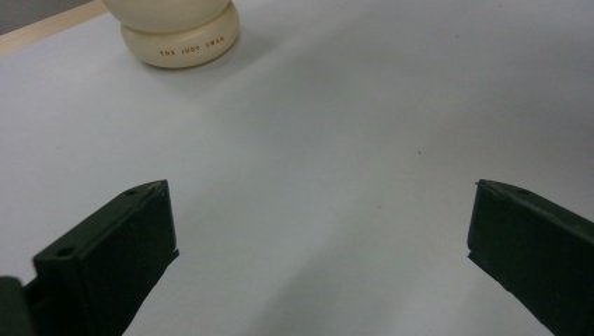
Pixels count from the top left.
closer: pixel x=107, y=72 or pixel x=447, y=122 - pixel x=447, y=122
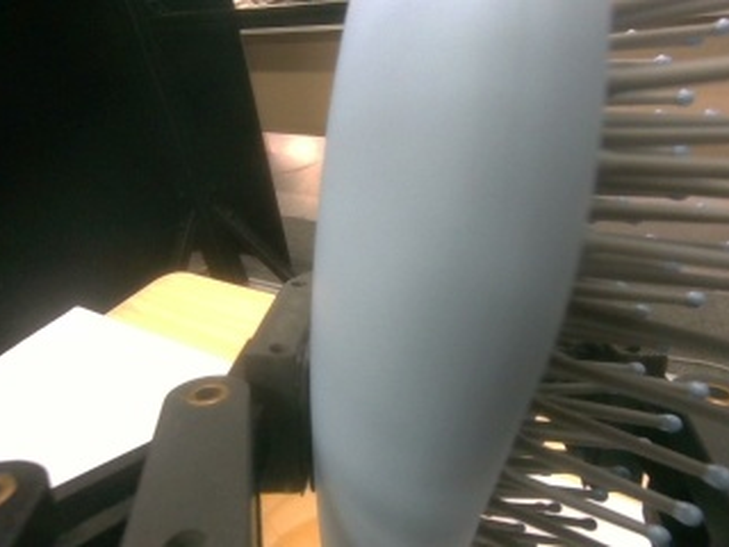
closer: pixel x=272, y=67 or pixel x=474, y=64 - pixel x=474, y=64
